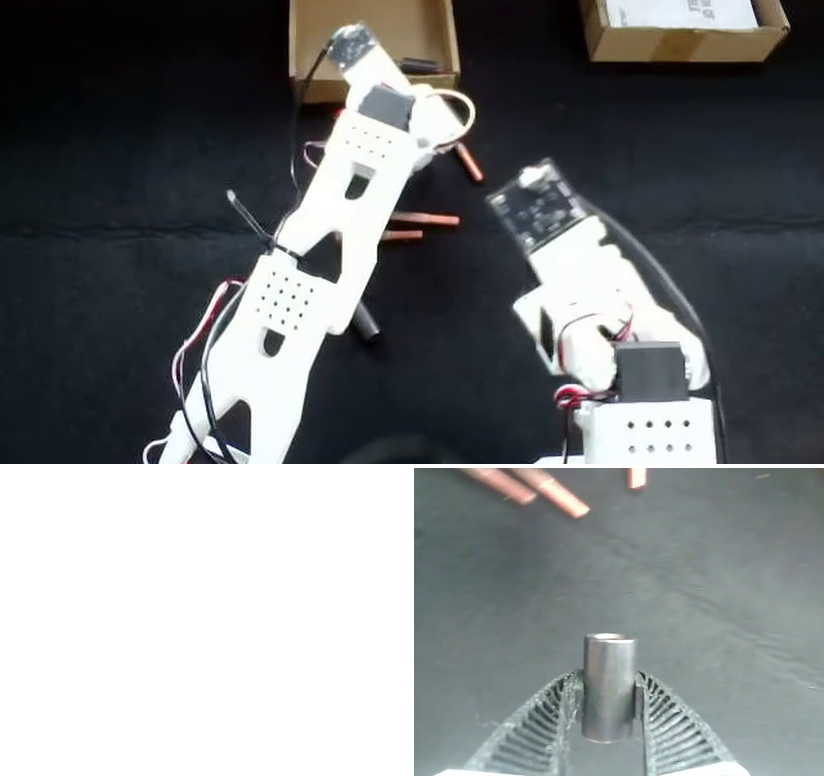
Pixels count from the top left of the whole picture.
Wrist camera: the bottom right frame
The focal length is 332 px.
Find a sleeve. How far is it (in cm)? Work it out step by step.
Position in the image: (610, 657)
Endpoints: (606, 741), (610, 634)
Apparent span = √((610 - 606)² + (741 - 634)²) = 107 px
True span ≈ 3.9 cm
Distance = focal length · true span / apparent span = 332 · 3.9 / 107 = 12.1 cm
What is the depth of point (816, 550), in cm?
33.2
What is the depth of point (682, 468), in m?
0.292
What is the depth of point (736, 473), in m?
0.310
